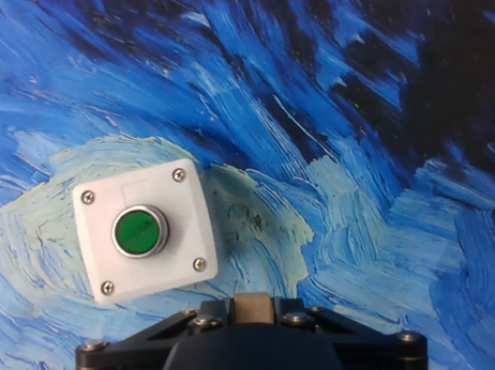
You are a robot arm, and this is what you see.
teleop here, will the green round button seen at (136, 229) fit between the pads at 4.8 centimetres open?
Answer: yes
